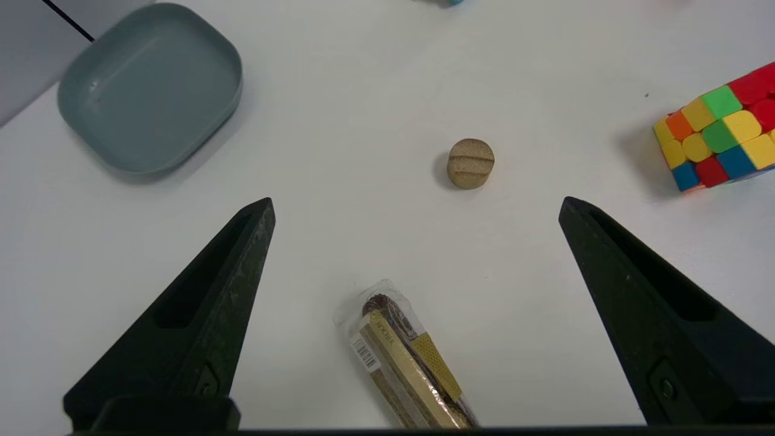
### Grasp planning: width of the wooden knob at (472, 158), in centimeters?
3.2 centimeters.

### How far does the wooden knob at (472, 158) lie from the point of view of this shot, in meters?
0.275 meters.

